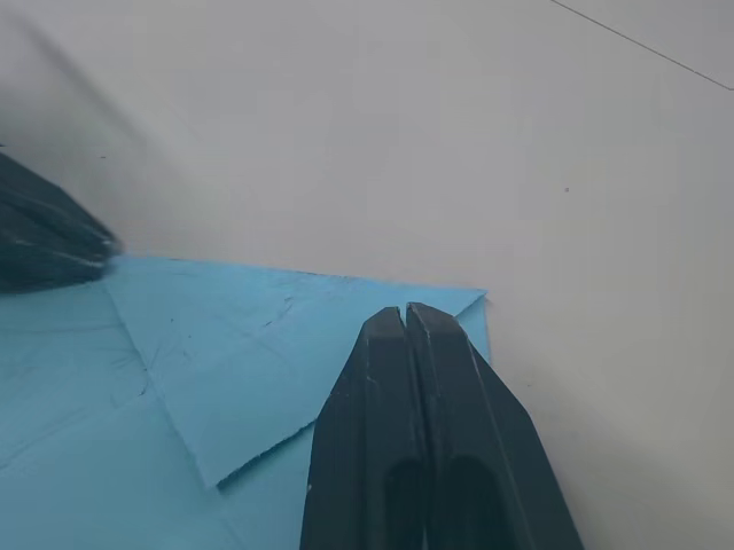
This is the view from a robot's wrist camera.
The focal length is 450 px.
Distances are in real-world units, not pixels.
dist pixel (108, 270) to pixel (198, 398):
1.9 in
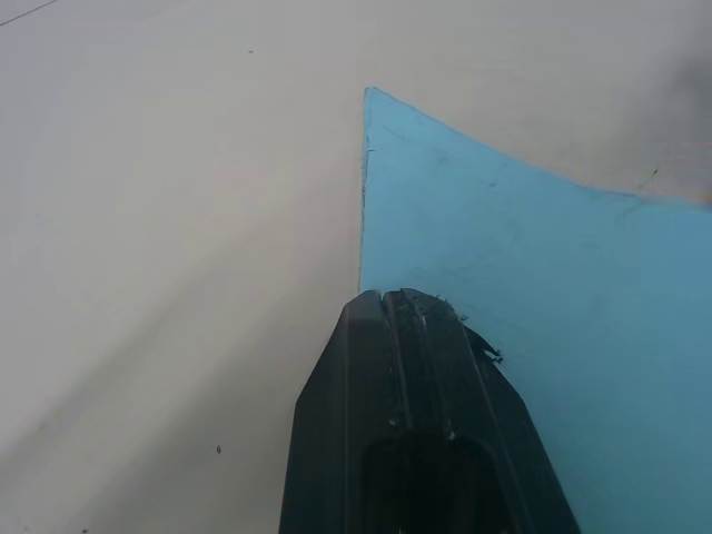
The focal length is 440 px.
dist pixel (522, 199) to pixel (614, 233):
1.0 in
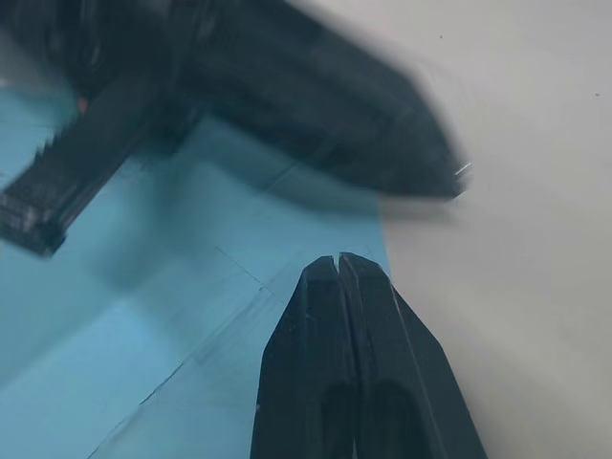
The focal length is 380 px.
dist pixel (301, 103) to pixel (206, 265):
2.0 in
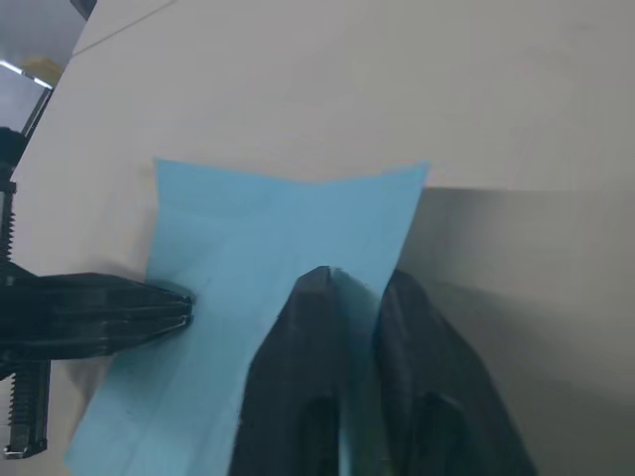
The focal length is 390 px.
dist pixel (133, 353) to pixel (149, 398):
1.0 in
